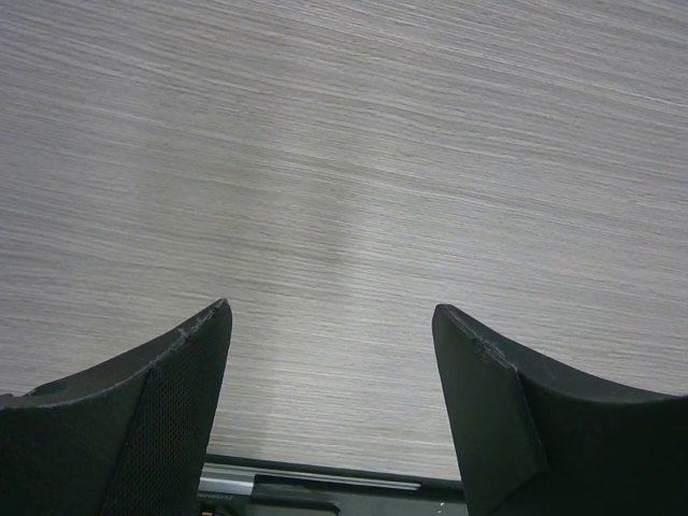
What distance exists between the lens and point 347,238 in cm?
30.9

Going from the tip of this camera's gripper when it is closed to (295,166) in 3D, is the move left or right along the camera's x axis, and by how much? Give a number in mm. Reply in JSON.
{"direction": "left", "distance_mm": 32}

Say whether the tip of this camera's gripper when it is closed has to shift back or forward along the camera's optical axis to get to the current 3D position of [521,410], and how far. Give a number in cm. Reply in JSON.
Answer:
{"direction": "back", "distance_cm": 7.0}

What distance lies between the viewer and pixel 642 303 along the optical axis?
34.6 centimetres

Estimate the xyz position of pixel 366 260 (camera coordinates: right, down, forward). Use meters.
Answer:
(0.016, 0.000, 0.313)

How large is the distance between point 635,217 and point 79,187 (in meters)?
0.418

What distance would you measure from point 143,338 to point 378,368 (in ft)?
0.569

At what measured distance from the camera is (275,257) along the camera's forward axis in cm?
30.4

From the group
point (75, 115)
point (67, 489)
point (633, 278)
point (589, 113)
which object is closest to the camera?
point (67, 489)

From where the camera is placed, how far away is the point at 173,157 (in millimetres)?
288

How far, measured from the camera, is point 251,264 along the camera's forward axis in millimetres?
303

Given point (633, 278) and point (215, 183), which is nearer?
point (215, 183)

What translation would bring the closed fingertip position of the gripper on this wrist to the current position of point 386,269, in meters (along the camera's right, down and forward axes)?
(0.034, -0.012, 0.166)

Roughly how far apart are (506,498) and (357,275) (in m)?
0.231

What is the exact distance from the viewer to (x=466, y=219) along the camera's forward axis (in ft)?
1.046

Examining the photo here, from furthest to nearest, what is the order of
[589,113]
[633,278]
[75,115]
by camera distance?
[633,278], [589,113], [75,115]

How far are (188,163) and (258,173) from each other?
48mm

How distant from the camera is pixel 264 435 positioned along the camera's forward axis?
0.319m

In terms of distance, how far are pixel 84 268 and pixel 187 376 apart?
0.233 m

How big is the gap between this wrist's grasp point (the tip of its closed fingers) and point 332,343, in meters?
0.173

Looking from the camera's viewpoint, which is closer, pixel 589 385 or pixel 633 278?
pixel 589 385

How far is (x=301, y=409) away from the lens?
320 mm

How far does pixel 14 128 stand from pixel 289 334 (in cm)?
22.9

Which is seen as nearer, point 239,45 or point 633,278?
point 239,45

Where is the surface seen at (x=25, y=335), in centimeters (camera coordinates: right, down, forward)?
(-22.1, 5.2, 28.9)

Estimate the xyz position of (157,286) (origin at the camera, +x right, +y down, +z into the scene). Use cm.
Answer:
(-13.2, 1.8, 29.6)

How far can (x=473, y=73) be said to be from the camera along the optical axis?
0.307 metres
